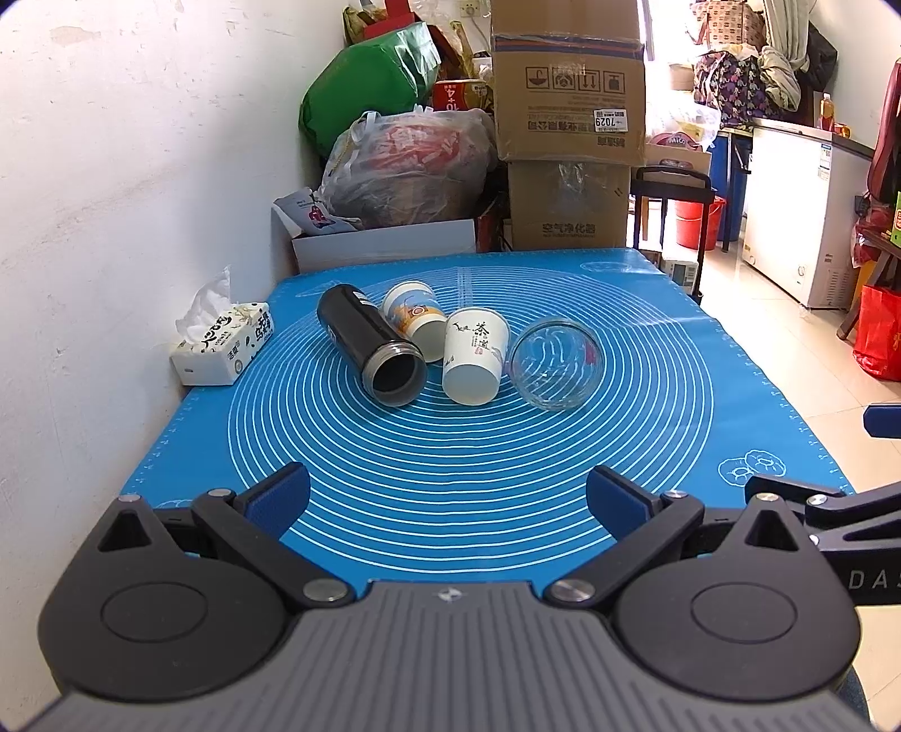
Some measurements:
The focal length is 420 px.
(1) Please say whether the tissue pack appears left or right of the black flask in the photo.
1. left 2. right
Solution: 1.
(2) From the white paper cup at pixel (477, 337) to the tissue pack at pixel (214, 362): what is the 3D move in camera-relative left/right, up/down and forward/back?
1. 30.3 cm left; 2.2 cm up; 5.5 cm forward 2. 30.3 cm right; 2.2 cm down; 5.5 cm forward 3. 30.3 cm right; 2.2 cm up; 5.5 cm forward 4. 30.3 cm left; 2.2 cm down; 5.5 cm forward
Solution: 4.
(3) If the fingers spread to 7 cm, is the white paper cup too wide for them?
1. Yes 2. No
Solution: 2.
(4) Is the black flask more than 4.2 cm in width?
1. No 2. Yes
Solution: 2.
